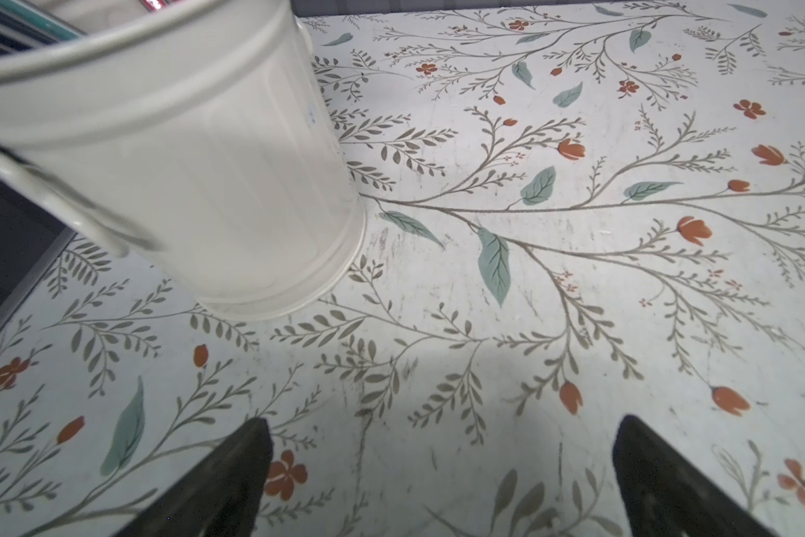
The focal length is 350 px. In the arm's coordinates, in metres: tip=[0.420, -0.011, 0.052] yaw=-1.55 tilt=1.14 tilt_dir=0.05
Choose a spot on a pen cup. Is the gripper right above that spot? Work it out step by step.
Pen cup: pixel (158, 125)
Where the gripper would land: (449, 458)
Gap right in the picture ≈ -0.067 m
Gap up in the picture ≈ 0.055 m
Picture right, in the arm's axes = (cos(yaw), sin(yaw)) = (cos(-1.55), sin(-1.55)) = (0.021, -1.000)
Picture up, in the arm's axes = (-sin(yaw), cos(yaw)) = (1.000, 0.021)
Move = gap right × picture right + gap up × picture up = -0.067 × (0.021, -1.000) + 0.055 × (1.000, 0.021) = (0.054, 0.068) m
Target = tip + move = (0.420, -0.011) + (0.054, 0.068) = (0.474, 0.057) m
Length of the move = √(0.054² + 0.068²) = 0.087 m
Lined up (within 0.02 m)? 0.087 ≥ 0.02, so no
